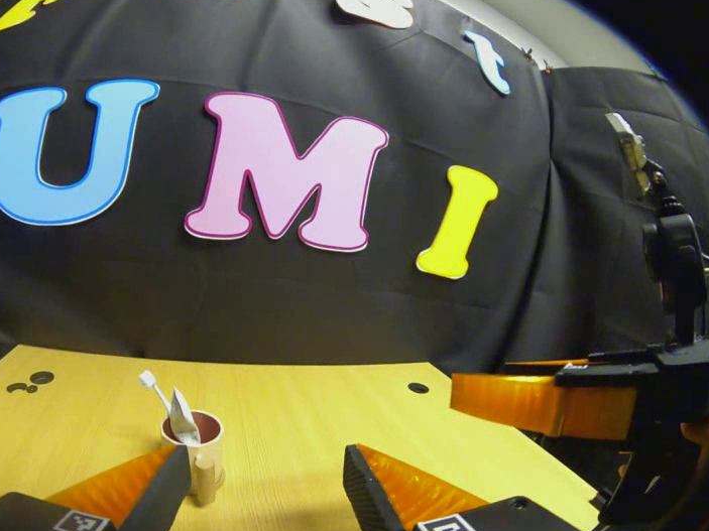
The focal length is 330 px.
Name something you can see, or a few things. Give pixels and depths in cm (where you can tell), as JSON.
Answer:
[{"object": "beige cup", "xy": [197, 434], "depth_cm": 27.2}, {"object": "white toothbrush", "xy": [150, 383]}]

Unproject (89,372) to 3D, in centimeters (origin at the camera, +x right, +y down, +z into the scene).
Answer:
(-50.7, 22.6, 43.7)

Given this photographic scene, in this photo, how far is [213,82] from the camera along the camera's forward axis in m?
0.462

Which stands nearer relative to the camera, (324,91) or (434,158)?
(324,91)

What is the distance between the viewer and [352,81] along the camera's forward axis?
0.574 m

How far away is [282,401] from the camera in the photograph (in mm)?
547

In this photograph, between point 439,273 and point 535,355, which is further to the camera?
point 535,355

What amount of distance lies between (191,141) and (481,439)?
85.8 cm

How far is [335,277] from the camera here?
0.665 metres

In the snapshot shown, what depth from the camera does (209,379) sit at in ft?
1.824

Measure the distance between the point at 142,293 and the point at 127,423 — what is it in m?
0.286

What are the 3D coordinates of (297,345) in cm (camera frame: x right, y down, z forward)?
(-12.3, 19.8, 67.8)

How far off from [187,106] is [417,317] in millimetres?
715

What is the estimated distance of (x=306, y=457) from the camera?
0.406m

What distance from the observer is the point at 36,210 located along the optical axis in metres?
0.355

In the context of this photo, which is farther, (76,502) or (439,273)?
(439,273)

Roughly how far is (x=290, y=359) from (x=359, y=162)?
1.634ft

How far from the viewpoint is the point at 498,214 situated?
79.6cm
